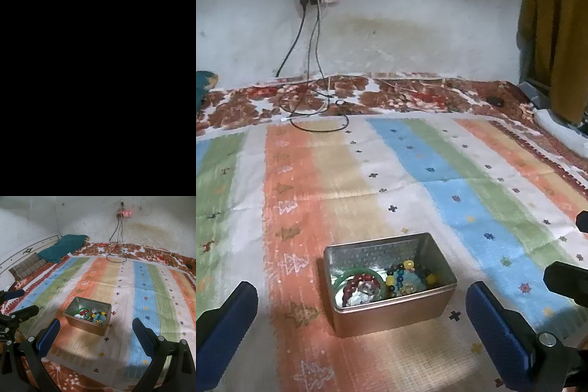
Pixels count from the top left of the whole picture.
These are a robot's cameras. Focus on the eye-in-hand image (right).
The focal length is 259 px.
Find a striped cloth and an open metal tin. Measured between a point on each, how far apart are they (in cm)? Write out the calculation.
Striped cloth: pixel (315, 172), depth ~ 55.6 cm
Open metal tin: pixel (435, 308), depth ~ 28.8 cm
Gap in the image plane ~ 27.9 cm
Depth gap = 55.6 - 28.8 = 26.8 cm
Distance = sqrt(gap in the image plane**2 + depth gap**2) = sqrt(27.9**2 + 26.8**2) = 38.7 cm
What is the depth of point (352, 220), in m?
0.445
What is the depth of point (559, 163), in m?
0.710
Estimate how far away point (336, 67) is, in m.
1.020
